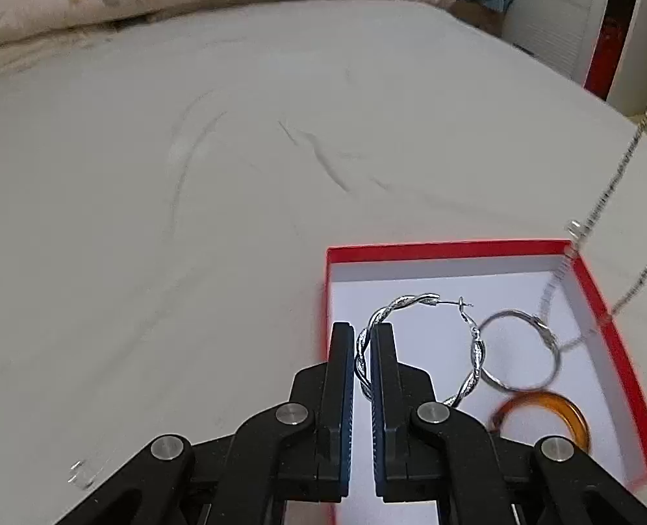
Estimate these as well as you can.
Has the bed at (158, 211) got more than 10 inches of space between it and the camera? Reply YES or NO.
YES
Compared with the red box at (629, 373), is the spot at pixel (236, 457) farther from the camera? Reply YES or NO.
NO
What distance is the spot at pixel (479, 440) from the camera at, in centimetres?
6.9 centimetres
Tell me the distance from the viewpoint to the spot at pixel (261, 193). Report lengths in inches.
15.4 inches
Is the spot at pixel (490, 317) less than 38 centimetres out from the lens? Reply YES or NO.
YES
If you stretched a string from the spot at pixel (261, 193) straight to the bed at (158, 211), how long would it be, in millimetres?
108 millimetres
